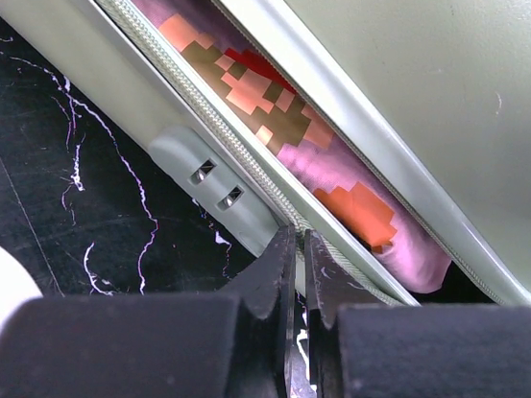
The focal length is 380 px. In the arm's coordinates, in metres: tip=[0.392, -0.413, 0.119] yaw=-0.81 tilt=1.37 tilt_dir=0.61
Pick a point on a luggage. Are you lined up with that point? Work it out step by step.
Luggage: at (449, 69)
Going straight down, the gripper lands at: (301, 239)
Offset right in the picture ≈ 0.010 m
Offset up in the picture ≈ 0.045 m
Picture right, in the arm's axes = (cos(yaw), sin(yaw)) = (cos(-0.81), sin(-0.81)) = (0.689, -0.724)
Picture up, in the arm's axes = (-sin(yaw), cos(yaw)) = (0.724, 0.689)
Move = offset right · picture right + offset up · picture up = 0.010 · (0.689, -0.724) + 0.045 · (0.724, 0.689) = (0.039, 0.024) m
New position = tip + move = (0.392, -0.413) + (0.039, 0.024) = (0.431, -0.389) m
Length of the move = √(0.039² + 0.024²) = 0.046 m
Lined up (within 0.02 m)? 0.046 ≥ 0.02, so no
